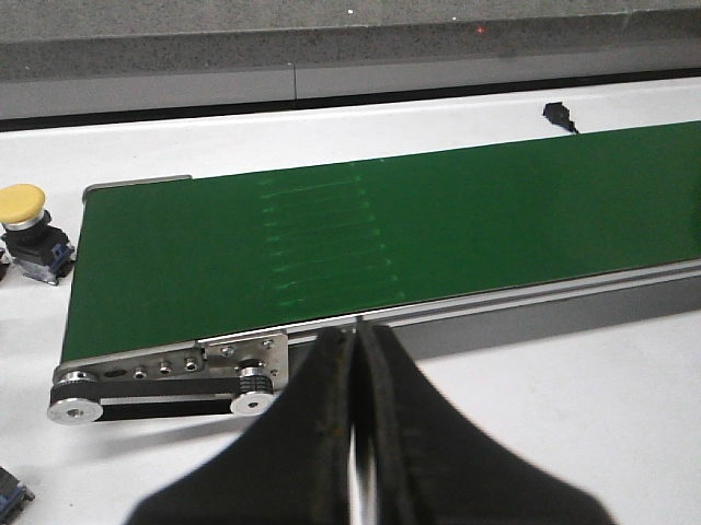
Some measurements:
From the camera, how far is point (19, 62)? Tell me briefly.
Approximately 0.51m.
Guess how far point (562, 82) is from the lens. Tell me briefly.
I'd estimate 0.67m.
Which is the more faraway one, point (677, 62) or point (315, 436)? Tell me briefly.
Point (677, 62), by depth.
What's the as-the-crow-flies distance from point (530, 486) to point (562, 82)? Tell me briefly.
Around 0.69m, point to point.
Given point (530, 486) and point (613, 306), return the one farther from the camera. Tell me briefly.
Point (613, 306) is the more distant one.
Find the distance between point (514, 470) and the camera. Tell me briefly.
That's 0.07m.
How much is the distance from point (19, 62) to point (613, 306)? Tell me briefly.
Estimated: 0.57m.
